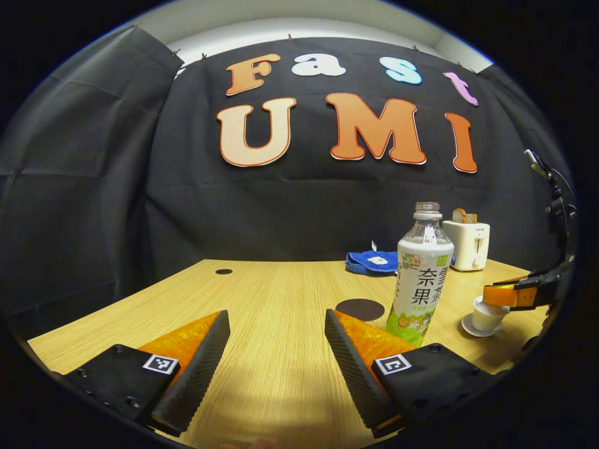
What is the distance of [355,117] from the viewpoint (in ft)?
2.06

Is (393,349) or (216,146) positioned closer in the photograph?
(393,349)

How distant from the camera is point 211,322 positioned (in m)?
0.12

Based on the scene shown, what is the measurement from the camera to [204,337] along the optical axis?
0.310ft

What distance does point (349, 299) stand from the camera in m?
0.41

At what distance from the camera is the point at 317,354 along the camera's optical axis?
218 mm

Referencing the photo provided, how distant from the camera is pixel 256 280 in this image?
1.731 feet

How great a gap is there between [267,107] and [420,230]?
0.77 m

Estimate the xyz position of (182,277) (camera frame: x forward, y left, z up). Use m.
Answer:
(0.499, 0.344, -0.179)

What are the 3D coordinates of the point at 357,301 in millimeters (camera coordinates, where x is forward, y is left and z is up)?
(394, -131, -188)

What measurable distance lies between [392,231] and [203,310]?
0.68m

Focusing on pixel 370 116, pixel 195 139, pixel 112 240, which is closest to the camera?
pixel 112 240

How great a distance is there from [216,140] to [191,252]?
1.807 feet

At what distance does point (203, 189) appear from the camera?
2.379 feet

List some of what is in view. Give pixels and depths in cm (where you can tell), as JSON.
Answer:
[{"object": "teacup", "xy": [486, 315]}, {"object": "dark round coaster", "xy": [359, 309], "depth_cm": 35.4}]

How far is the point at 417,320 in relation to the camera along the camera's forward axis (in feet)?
0.53

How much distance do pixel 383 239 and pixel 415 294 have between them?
587 millimetres

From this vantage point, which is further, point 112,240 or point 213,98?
point 213,98
